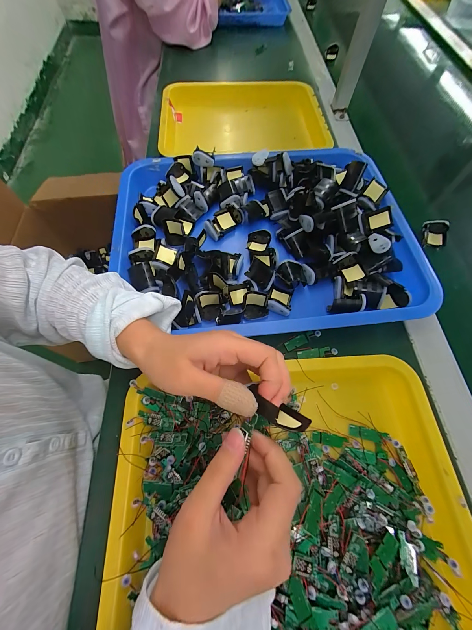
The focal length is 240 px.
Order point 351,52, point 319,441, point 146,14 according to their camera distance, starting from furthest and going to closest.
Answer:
point 146,14, point 351,52, point 319,441

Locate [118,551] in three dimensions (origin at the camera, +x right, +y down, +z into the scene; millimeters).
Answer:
(-101, 204, 204)

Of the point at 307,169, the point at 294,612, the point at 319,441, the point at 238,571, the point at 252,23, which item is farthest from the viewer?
the point at 252,23

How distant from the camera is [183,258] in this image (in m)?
0.338

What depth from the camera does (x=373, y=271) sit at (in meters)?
0.340

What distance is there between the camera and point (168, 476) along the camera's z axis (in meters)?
0.235

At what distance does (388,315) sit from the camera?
0.294 meters

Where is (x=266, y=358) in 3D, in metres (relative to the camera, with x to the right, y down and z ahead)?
(0.022, 0.031, 0.170)

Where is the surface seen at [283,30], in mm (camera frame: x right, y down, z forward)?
(147, -879, 735)

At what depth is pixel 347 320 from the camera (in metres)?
0.292

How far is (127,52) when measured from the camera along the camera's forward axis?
0.736m

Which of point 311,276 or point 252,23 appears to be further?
point 252,23

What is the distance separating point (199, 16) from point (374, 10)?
0.533 meters

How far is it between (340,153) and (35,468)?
595 millimetres

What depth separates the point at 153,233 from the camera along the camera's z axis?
1.193ft

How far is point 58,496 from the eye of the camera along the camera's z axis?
21.7 centimetres

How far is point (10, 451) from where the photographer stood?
7.30 inches

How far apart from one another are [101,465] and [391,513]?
0.985 feet

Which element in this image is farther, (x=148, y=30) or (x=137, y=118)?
(x=137, y=118)

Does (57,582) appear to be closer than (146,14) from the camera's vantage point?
Yes

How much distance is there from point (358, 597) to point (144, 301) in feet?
1.049

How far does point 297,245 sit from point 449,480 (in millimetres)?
322

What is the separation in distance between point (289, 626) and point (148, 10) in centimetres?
117.8
